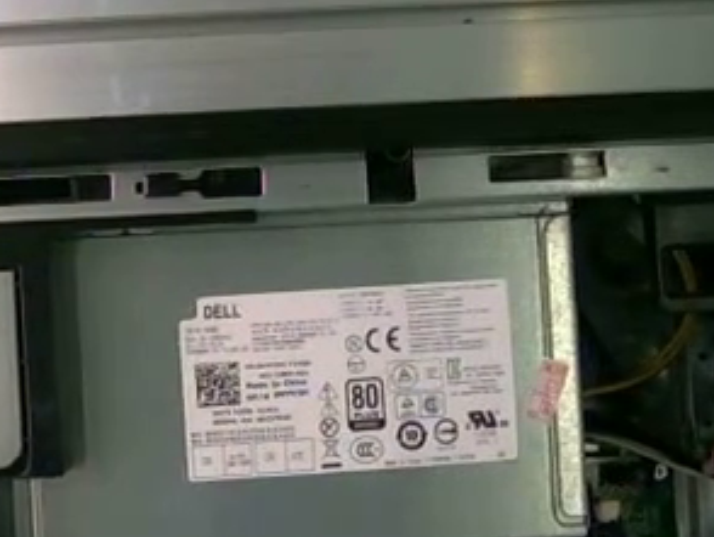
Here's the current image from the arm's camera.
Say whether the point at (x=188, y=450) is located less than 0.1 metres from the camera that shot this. No
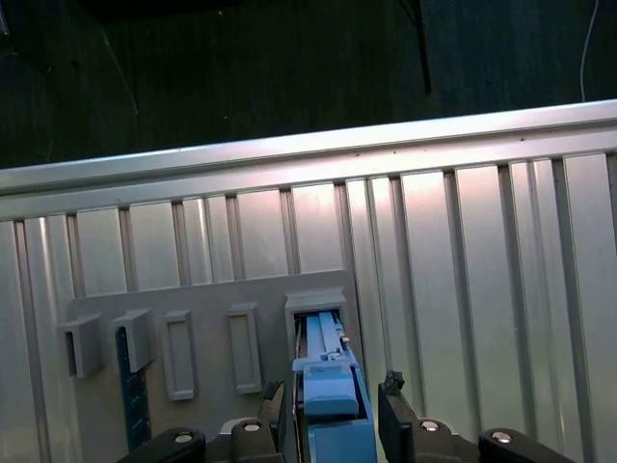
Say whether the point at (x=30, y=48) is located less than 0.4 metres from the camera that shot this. No
